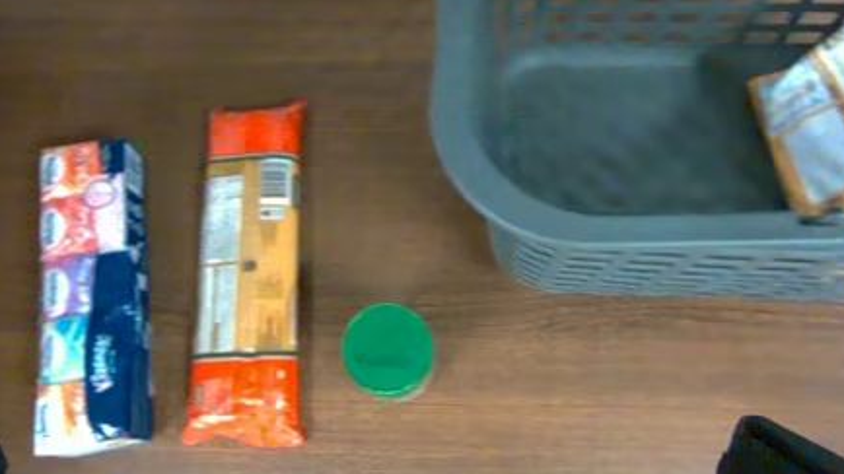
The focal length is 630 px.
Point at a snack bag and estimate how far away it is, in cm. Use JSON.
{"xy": [242, 372], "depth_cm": 50.8}
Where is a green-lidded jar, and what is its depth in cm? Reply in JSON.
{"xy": [389, 346], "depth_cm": 45.2}
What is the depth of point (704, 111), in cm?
55.1
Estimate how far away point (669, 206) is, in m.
0.53
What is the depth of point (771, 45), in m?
0.55
